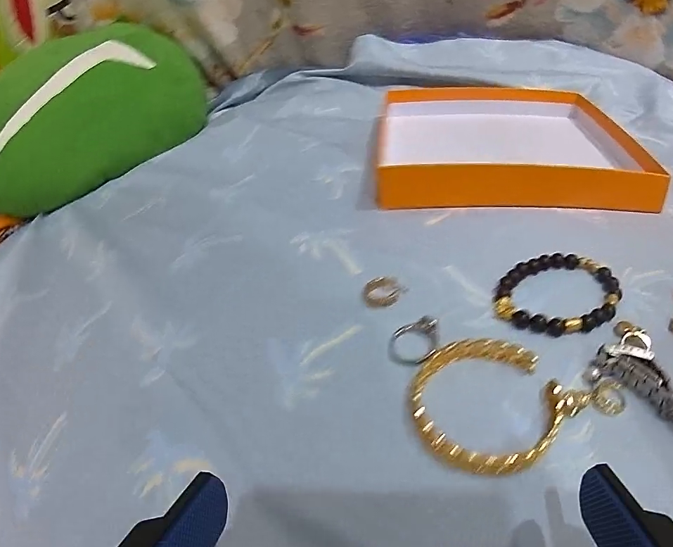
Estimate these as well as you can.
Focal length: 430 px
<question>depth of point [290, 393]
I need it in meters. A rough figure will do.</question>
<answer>About 0.17 meters</answer>
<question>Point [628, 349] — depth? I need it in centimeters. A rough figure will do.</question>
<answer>About 15 centimeters</answer>
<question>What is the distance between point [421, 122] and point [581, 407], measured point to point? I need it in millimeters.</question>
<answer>About 338 millimeters</answer>
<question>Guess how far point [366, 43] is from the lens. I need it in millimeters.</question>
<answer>About 490 millimeters</answer>
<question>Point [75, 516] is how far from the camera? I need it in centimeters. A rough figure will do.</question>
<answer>About 14 centimeters</answer>
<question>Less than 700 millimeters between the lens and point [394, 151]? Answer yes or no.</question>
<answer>Yes</answer>
